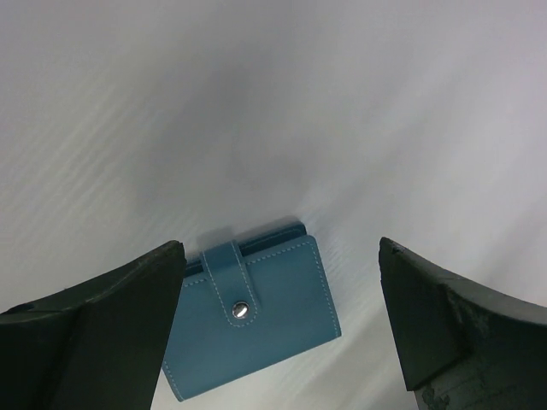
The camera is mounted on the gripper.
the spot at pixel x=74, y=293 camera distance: 8.7cm
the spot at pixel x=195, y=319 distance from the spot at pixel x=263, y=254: 5.2cm
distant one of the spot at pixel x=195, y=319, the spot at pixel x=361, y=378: The spot at pixel x=361, y=378
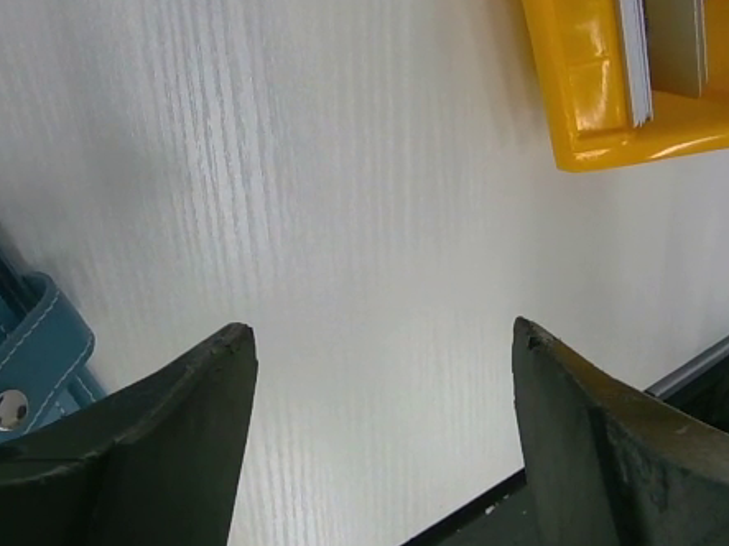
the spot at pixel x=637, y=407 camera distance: 9.4cm
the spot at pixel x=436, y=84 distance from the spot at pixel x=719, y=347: 33.9cm
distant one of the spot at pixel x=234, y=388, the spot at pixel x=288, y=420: The spot at pixel x=288, y=420
